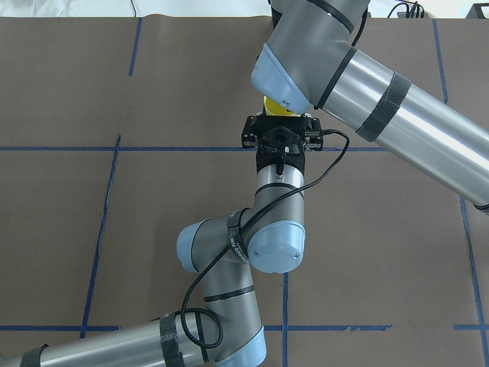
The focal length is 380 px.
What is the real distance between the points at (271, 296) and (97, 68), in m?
0.734
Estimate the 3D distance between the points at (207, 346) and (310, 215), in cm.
39.3
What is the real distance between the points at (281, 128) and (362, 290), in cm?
41.6
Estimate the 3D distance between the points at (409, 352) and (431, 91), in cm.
62.4
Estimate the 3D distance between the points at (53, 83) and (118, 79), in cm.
16.1
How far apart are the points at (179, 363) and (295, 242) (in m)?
0.226
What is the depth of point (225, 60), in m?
0.986
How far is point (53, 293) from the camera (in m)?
0.774
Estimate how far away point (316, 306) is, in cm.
77.0
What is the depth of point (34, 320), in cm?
75.7
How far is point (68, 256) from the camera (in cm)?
80.0
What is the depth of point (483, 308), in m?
0.771
